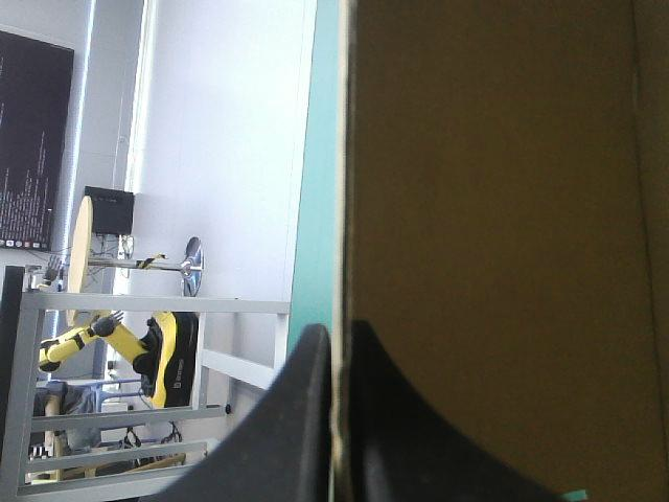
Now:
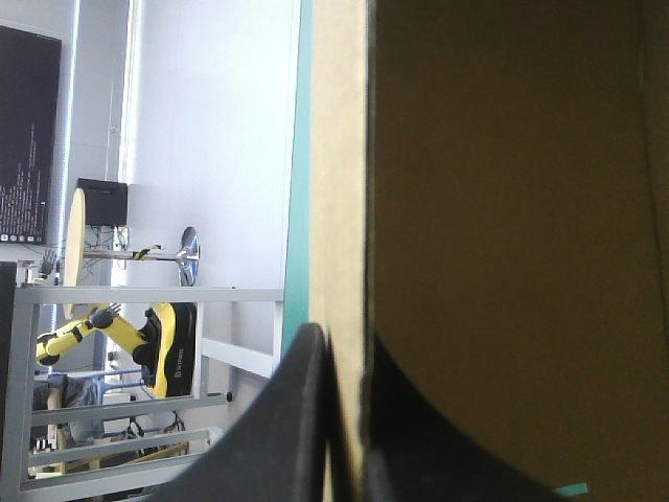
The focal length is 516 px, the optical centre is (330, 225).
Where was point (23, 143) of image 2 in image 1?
[32, 150]
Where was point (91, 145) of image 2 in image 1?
[99, 154]
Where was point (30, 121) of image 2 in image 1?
[40, 129]
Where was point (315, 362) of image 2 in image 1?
on the gripper
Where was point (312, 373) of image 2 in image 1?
on the gripper
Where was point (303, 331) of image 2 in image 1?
on the gripper
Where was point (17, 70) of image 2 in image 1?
[29, 78]
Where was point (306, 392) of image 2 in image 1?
on the gripper
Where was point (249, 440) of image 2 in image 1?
on the gripper
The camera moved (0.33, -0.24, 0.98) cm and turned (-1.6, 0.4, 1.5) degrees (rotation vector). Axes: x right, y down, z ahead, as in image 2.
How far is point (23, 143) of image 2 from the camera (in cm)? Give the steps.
Same point in image 1: (32, 150)
Lens distortion: small
Corrected for the turn = (32, 150) rotated by (1.6, -0.4, -1.5) degrees = (24, 143)
Parallax in x = 24 - 23 = 1 px, too small to triangulate
Depth by eye: about 352.2 cm
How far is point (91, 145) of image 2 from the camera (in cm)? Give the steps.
Same point in image 1: (99, 154)
Lens distortion: small
Corrected for the turn = (99, 154) rotated by (1.6, -0.4, -1.5) degrees = (92, 145)
Parallax in x = 92 - 91 = 1 px, too small to triangulate
Depth by eye: about 373.4 cm
